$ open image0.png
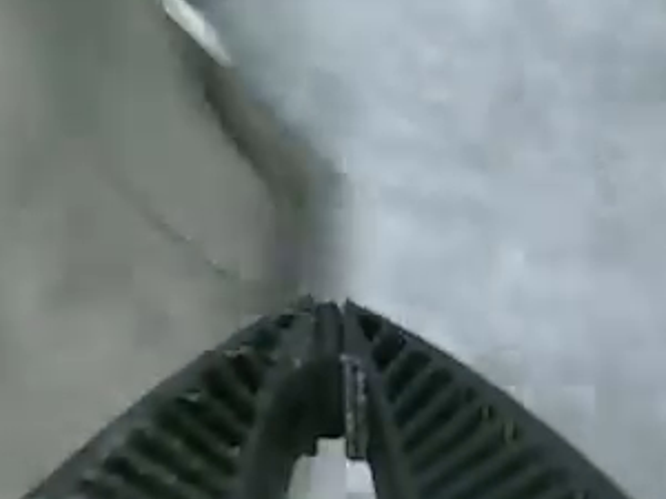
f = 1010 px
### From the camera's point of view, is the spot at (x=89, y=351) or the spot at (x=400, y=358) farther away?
the spot at (x=89, y=351)

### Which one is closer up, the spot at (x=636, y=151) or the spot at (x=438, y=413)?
the spot at (x=438, y=413)

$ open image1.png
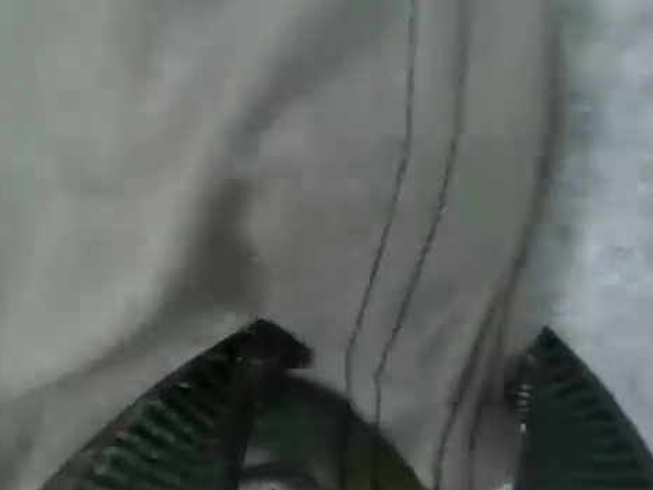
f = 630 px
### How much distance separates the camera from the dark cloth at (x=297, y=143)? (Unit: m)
about 0.107 meters

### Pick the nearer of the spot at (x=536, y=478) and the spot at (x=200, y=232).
the spot at (x=536, y=478)

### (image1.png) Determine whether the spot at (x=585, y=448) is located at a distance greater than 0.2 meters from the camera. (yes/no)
no

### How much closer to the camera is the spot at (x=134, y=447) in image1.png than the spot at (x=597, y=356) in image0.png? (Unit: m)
0.117 meters

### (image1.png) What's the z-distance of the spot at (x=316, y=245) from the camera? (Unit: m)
about 0.114 meters

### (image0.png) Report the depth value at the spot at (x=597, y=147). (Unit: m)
about 0.200 meters

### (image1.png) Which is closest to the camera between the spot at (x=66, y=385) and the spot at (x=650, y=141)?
the spot at (x=650, y=141)

